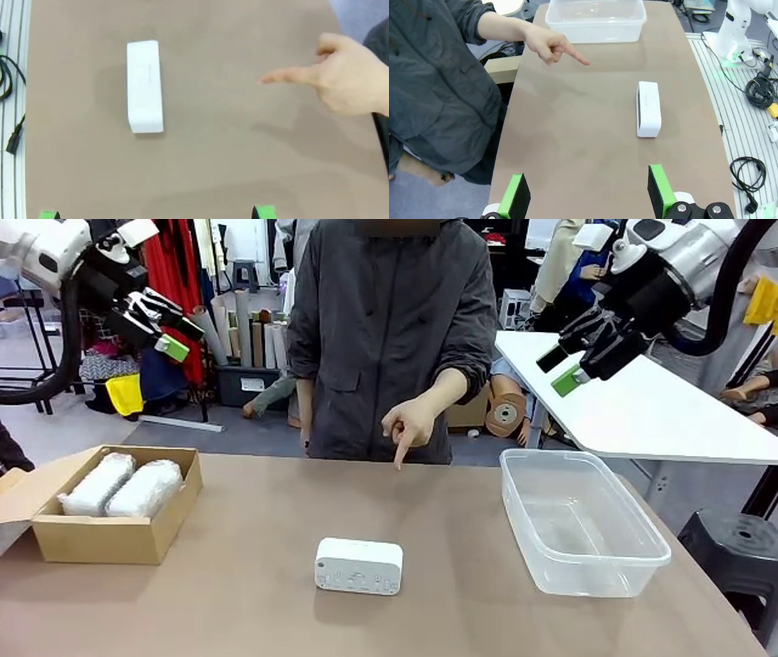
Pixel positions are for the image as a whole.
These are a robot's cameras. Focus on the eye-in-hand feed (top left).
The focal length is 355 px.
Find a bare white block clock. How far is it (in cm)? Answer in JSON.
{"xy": [144, 86], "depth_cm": 50.3}
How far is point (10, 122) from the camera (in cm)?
72.4
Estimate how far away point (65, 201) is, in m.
0.52
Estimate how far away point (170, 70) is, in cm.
59.0
